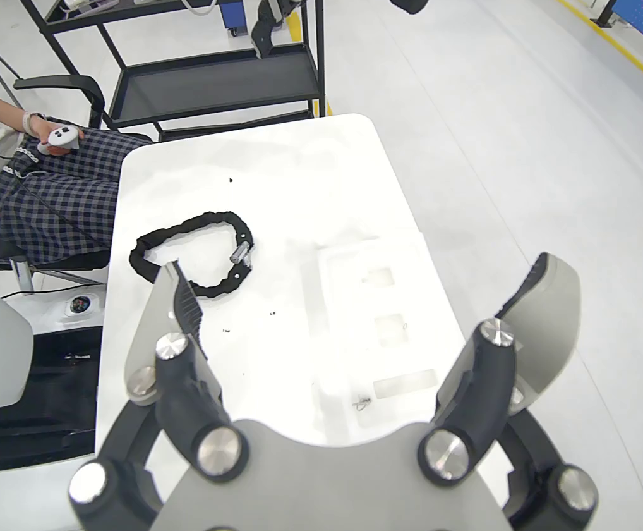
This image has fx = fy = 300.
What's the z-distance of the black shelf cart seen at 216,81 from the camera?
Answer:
around 1137mm
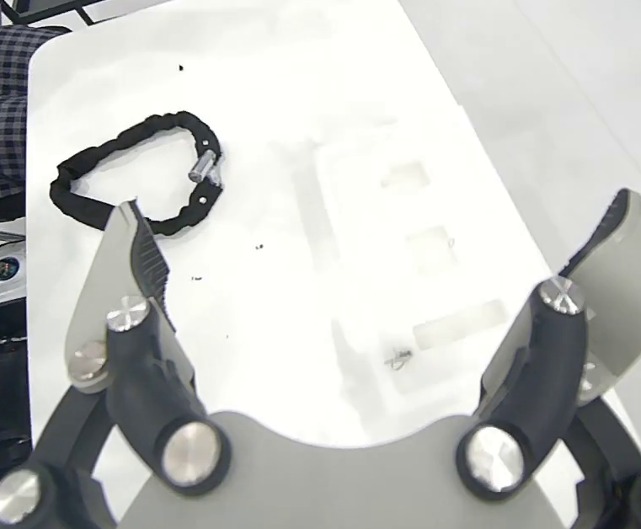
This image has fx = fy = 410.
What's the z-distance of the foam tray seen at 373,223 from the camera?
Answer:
around 459mm
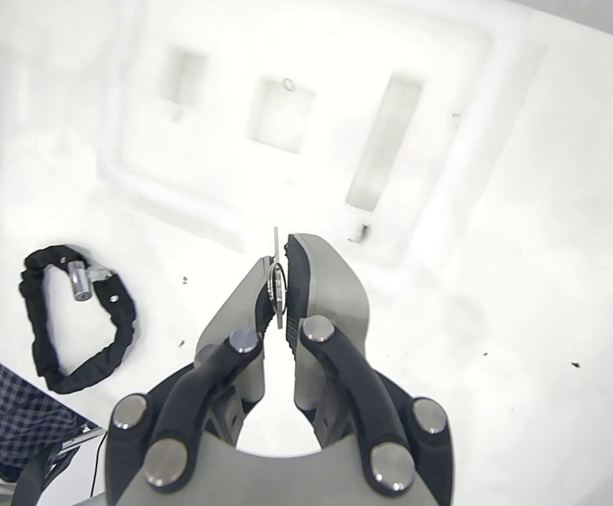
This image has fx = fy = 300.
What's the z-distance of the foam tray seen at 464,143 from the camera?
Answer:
around 214mm
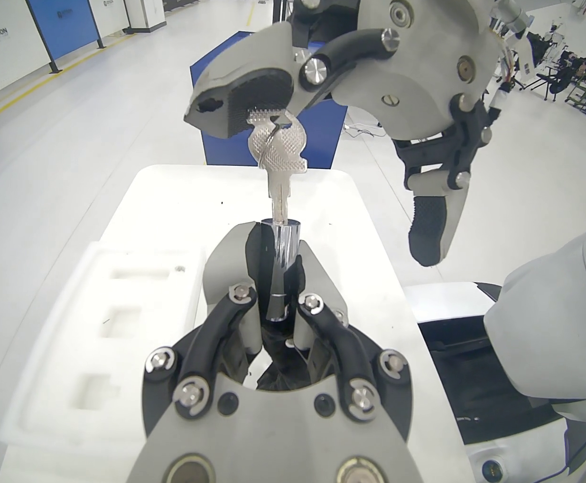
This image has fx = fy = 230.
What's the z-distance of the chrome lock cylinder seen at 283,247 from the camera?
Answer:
around 108mm
